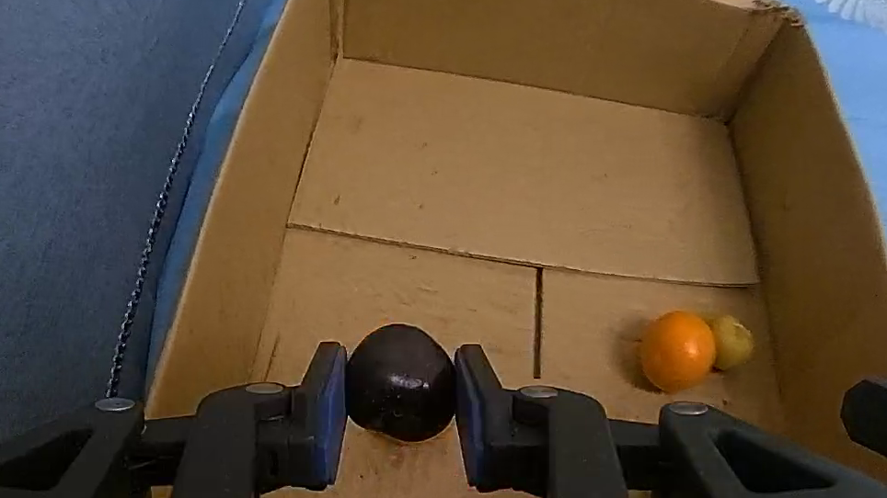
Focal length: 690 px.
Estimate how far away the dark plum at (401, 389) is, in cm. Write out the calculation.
Actual size ≈ 2.5 cm
Edge pixels: (401, 323), (401, 442)
Size in pixels = 442 - 323 = 119 px
Depth = focal length * actual size / size in pixels = 690 * 2.5 / 119 = 14.5 cm
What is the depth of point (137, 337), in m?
0.30
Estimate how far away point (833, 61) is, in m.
0.51
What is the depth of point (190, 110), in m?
0.37
